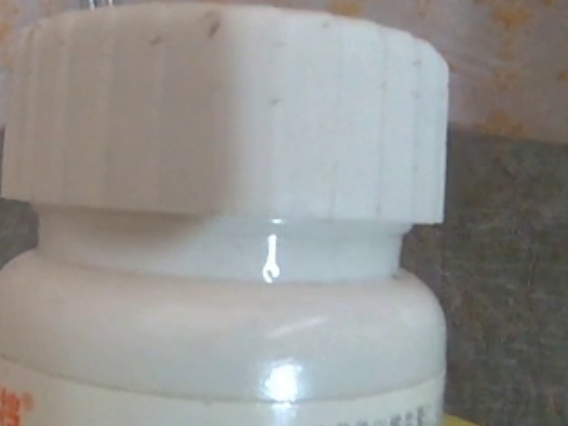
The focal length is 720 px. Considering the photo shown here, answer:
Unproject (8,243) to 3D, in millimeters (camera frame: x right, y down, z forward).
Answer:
(-187, 21, 467)

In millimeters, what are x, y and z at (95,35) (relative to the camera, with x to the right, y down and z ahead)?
(-14, -14, 53)

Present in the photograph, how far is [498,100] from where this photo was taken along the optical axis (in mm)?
650

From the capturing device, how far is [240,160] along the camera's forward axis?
52 mm

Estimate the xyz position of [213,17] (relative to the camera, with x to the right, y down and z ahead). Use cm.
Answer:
(-0.5, -1.4, 5.1)

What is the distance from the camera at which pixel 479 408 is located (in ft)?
1.10

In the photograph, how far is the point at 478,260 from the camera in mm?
442

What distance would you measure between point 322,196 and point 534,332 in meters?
0.35

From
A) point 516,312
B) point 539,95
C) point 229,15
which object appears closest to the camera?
point 229,15

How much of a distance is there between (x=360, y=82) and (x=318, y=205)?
0.034 feet

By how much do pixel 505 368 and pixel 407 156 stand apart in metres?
0.32

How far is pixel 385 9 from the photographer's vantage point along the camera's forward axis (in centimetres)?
65.0

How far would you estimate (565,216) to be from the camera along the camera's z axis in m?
0.48

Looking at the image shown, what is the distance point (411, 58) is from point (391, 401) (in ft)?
0.09

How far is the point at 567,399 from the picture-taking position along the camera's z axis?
34.0 centimetres

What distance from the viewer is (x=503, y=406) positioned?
0.34 meters

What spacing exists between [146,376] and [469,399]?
0.31 meters

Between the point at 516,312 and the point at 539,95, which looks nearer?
the point at 516,312

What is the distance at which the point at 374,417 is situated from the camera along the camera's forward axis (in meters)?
0.06

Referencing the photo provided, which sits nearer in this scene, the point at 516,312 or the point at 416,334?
the point at 416,334

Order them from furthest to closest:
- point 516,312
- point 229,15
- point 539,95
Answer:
point 539,95 → point 516,312 → point 229,15

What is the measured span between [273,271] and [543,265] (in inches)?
16.05

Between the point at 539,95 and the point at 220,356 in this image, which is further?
the point at 539,95
